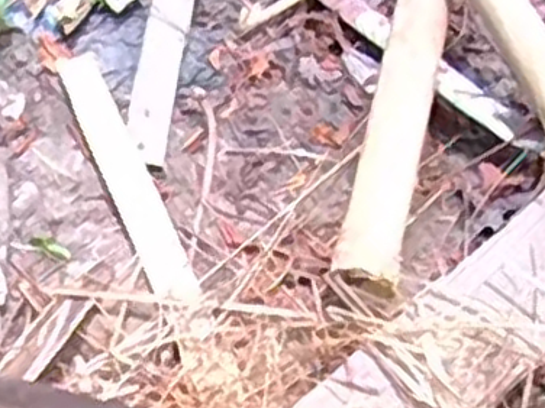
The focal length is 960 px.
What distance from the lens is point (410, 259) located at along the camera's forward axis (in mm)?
903

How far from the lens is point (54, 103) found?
3.295ft

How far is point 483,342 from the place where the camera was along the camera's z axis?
0.744 m

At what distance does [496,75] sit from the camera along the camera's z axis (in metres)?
1.004

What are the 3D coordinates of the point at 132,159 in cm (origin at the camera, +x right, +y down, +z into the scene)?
(-14.2, -4.5, 96.6)

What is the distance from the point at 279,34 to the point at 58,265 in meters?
0.362

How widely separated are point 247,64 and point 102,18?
0.559ft

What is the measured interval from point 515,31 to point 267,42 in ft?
0.954

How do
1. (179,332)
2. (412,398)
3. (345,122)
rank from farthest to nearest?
(345,122)
(179,332)
(412,398)

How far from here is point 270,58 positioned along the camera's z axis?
103.9 cm

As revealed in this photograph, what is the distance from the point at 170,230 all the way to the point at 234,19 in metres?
0.290

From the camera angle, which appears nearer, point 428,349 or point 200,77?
point 428,349

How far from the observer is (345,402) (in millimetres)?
716

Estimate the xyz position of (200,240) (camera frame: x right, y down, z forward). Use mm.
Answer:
(-69, 35, 924)

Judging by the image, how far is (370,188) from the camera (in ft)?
2.763

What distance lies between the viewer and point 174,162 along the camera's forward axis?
38.17 inches

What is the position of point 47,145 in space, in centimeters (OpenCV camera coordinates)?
(-23.1, -6.0, 97.7)

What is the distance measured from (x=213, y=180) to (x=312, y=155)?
0.103 meters

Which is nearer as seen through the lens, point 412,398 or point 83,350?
point 412,398

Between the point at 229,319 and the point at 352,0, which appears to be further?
the point at 352,0

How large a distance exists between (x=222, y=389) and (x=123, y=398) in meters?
0.087

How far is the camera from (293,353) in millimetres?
847

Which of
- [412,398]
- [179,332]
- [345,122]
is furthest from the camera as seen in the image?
[345,122]
